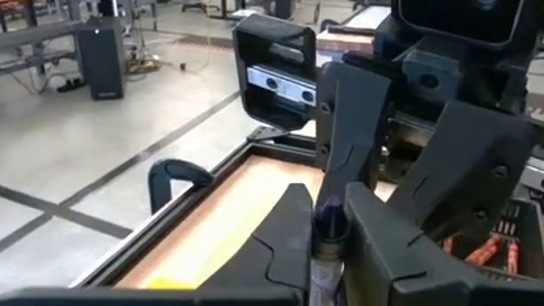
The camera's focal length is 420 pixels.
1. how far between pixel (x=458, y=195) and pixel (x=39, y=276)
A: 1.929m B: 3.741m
A
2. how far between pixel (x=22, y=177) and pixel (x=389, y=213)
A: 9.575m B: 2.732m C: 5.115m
B
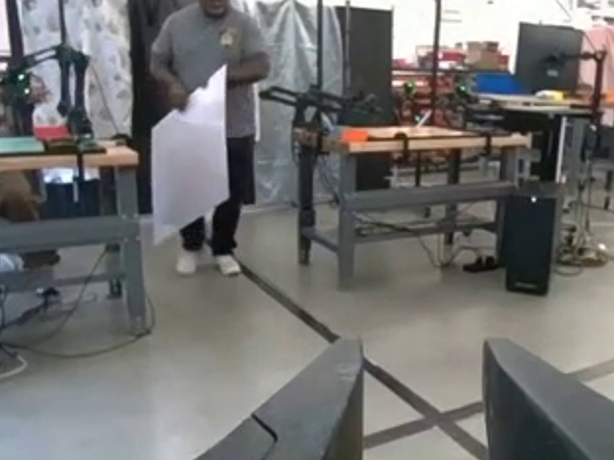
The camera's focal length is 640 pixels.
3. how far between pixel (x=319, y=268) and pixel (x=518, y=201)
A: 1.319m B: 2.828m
A
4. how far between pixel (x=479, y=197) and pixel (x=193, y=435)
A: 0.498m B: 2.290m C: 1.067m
B
